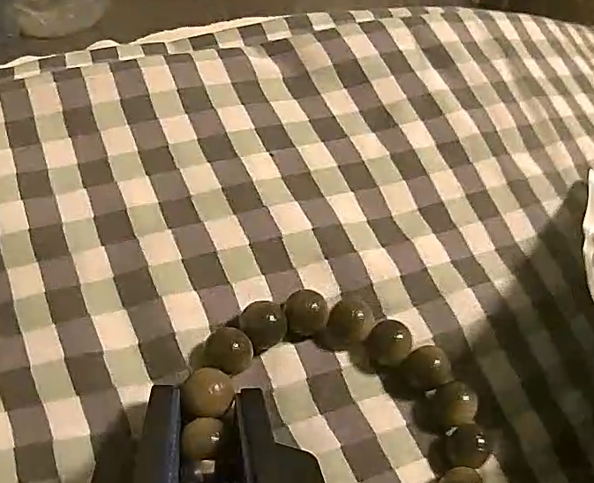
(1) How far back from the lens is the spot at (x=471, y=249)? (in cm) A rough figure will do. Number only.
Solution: 15
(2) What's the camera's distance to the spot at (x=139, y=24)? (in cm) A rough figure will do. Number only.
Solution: 119
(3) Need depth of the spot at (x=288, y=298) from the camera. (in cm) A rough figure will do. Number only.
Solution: 13
